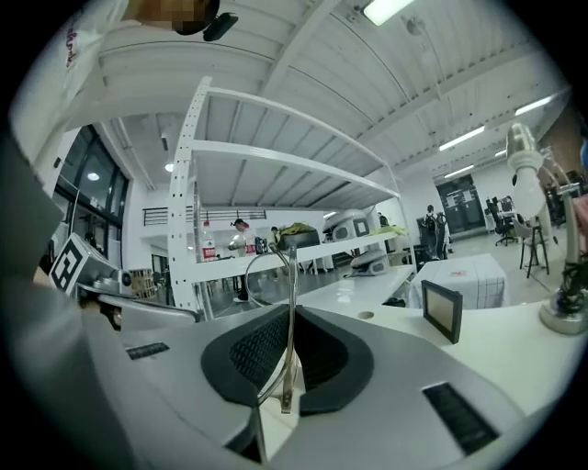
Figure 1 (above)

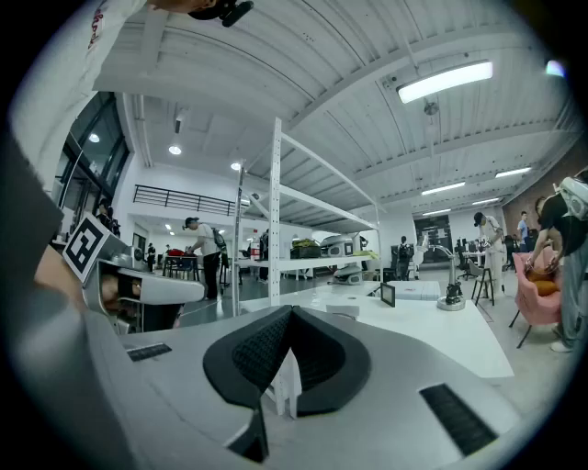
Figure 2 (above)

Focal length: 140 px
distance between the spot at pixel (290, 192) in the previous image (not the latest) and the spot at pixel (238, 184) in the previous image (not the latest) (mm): 379
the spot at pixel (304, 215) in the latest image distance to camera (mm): 1308
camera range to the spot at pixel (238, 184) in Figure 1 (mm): 682
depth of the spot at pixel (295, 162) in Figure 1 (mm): 572
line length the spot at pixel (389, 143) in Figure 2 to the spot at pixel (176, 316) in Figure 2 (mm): 3051
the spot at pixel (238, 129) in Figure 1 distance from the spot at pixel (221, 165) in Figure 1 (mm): 446
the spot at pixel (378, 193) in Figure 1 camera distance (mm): 1176
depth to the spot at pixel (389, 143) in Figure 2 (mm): 1882
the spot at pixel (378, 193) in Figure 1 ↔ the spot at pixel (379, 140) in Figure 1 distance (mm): 2042
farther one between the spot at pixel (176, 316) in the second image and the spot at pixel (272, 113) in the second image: spot at pixel (272, 113) in the second image
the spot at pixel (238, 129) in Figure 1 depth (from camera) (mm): 733
